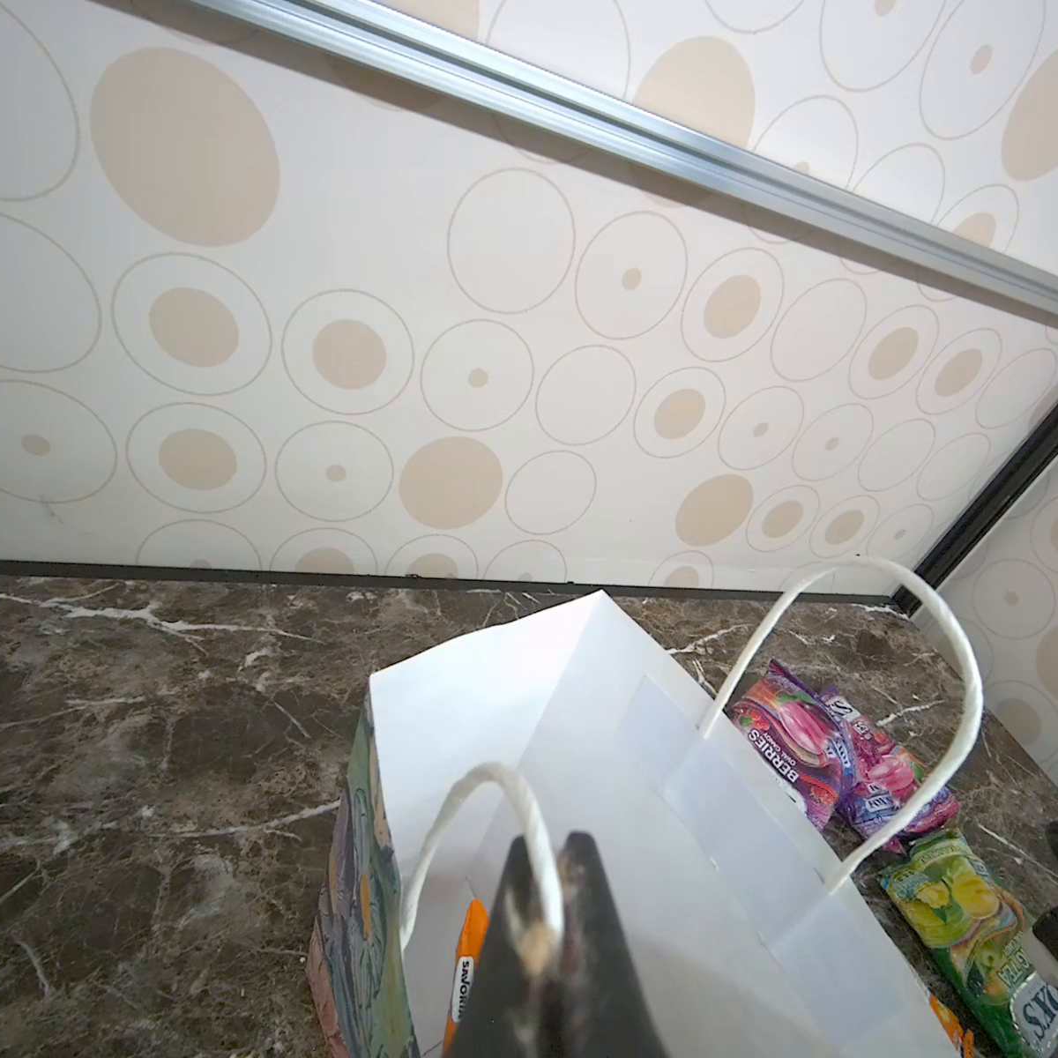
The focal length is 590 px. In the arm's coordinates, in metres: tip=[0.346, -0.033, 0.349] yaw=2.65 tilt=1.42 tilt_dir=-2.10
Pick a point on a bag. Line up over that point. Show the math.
Bag: pixel (771, 967)
Going straight down, the gripper lands: below the picture
Gap right in the picture ≈ 0.127 m
Gap up in the picture ≈ 0.042 m
Picture right, in the arm's axes = (cos(yaw), sin(yaw)) = (cos(2.65), sin(2.65)) = (-0.882, 0.472)
Picture up, in the arm's axes = (-sin(yaw), cos(yaw)) = (-0.472, -0.882)
Move = gap right × picture right + gap up × picture up = 0.127 × (-0.882, 0.472) + 0.042 × (-0.472, -0.882) = (-0.132, 0.023) m
Target = tip + move = (0.346, -0.033) + (-0.132, 0.023) = (0.214, -0.010) m
Distance to move = √((-0.132)² + 0.023²) = 0.134 m
Lined up already (within 0.02 m)? 0.134 ≥ 0.02, so no
